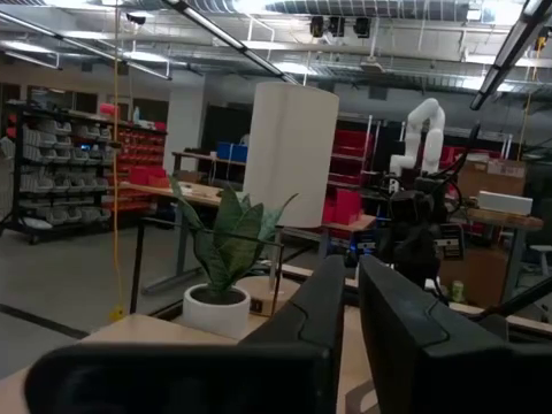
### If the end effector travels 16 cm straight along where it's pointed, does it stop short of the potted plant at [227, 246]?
Yes.

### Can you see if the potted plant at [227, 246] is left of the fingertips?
Yes.

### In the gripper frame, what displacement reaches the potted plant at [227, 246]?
14.5 cm to the left / 16.8 cm down / 36.9 cm forward.

